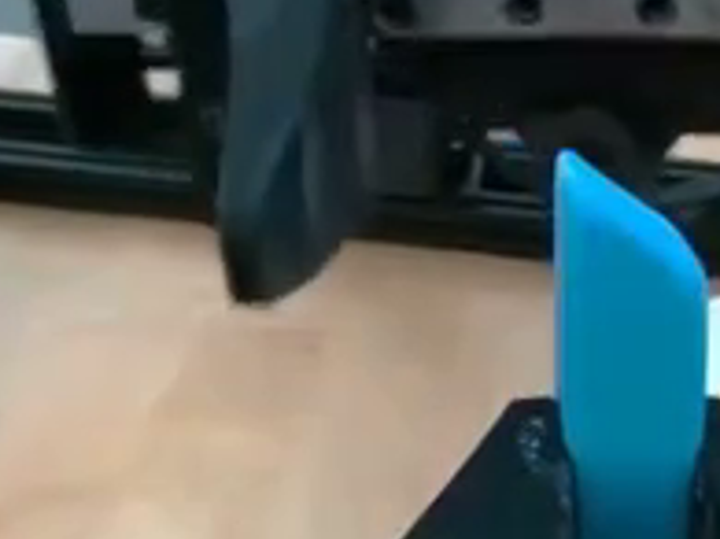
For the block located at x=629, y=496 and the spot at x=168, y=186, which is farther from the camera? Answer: spot at x=168, y=186
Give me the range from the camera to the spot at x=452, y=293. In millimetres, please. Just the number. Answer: 481
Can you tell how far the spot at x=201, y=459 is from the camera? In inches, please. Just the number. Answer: 15.5
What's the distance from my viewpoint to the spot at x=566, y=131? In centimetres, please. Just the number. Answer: 20.5
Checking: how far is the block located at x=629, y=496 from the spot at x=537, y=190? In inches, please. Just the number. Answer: 16.7
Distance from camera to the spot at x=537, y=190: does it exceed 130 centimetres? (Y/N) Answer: N.
